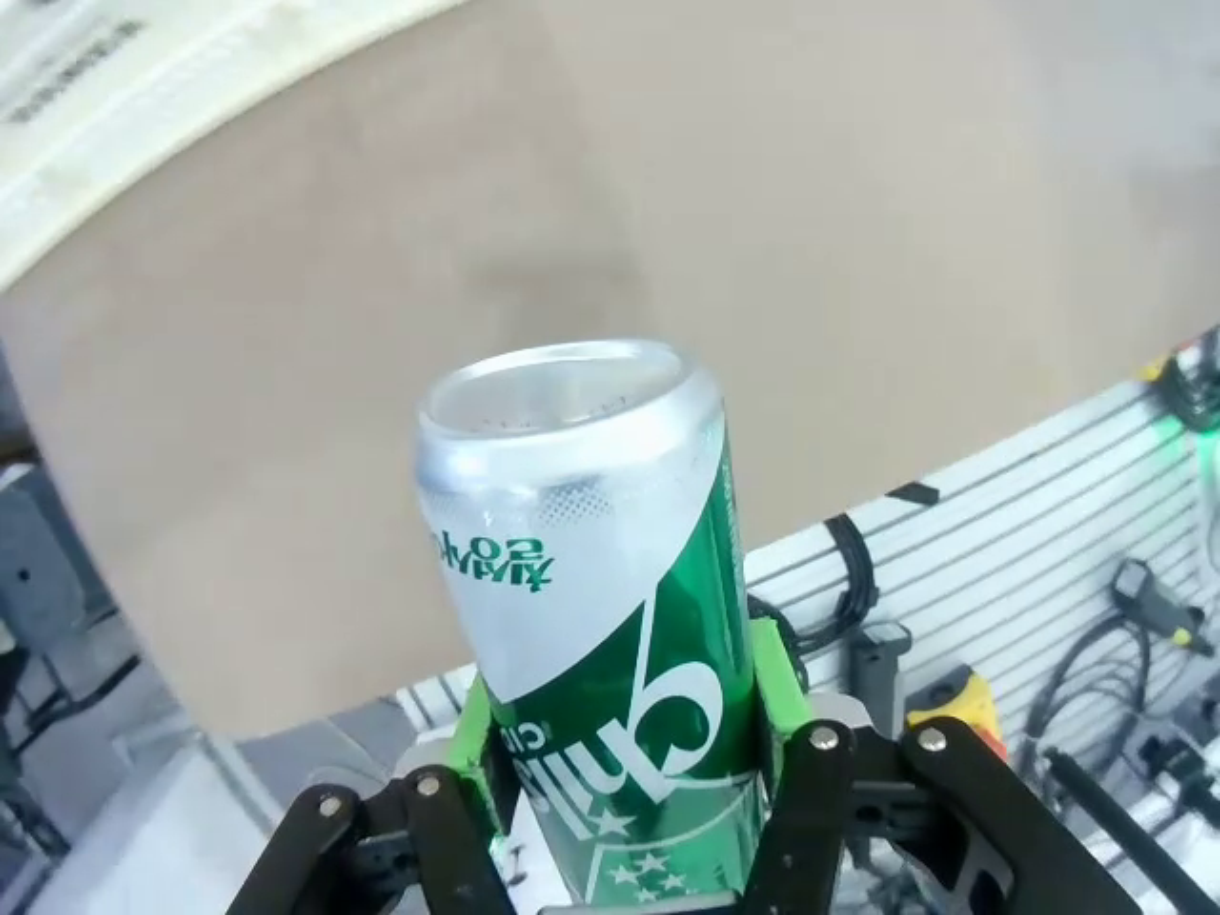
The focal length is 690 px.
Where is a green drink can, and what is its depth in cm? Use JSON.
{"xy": [574, 475], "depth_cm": 9.0}
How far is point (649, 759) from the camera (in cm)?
10.9
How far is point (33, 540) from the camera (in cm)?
83.6
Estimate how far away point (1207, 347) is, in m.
0.512
